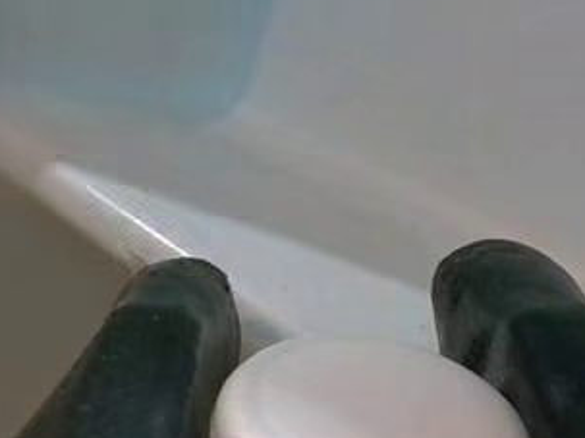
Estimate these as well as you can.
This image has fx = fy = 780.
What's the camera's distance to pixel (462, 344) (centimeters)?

8.6 cm

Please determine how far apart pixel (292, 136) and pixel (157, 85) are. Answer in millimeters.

34 mm

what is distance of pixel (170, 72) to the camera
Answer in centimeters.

18.6 cm

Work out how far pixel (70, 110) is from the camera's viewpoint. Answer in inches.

6.5 in

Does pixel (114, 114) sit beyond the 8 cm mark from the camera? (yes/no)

yes

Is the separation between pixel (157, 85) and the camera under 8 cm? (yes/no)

no

